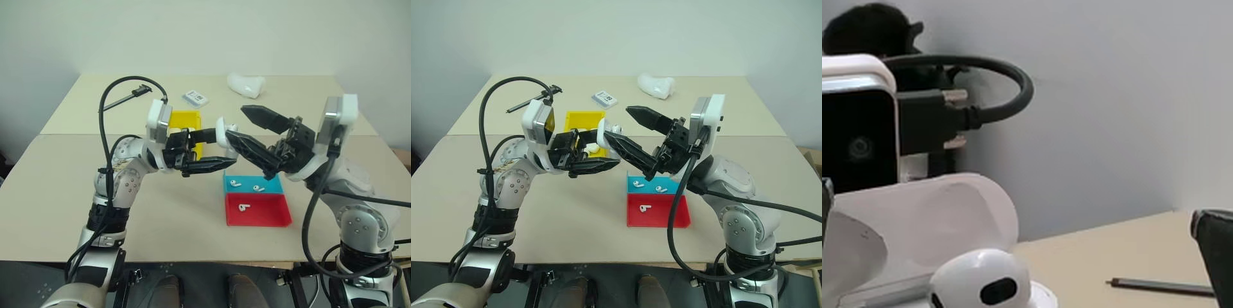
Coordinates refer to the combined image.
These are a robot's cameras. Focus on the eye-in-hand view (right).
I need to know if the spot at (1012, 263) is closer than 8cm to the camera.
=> No
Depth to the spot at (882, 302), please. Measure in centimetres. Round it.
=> The camera is 15cm from the spot at (882, 302).
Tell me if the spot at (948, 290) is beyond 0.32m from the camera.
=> No
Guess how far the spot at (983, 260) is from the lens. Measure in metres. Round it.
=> About 0.13m from the camera.
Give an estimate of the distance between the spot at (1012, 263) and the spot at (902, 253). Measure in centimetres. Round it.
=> Somewhere around 3cm.
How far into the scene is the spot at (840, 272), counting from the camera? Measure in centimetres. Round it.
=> It's roughly 14cm from the lens.
